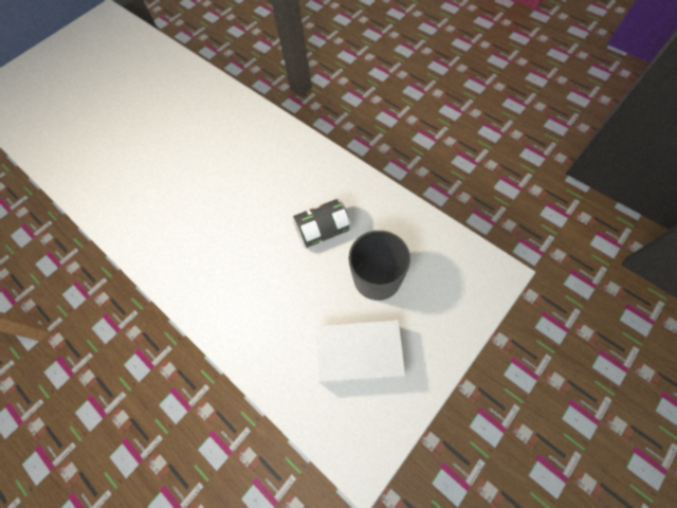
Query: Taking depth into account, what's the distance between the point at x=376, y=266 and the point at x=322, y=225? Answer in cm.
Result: 14.0
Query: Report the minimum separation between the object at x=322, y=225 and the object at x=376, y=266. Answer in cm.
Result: 5.7
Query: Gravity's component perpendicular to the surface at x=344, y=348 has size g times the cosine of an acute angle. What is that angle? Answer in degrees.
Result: 0
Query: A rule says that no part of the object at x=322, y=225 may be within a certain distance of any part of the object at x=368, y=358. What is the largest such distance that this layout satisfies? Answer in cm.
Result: 17.0
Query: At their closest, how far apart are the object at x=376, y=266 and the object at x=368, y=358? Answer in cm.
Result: 5.0
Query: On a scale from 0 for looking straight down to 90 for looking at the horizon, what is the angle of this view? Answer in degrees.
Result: 24
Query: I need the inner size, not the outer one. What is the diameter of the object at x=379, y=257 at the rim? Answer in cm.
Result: 10.4
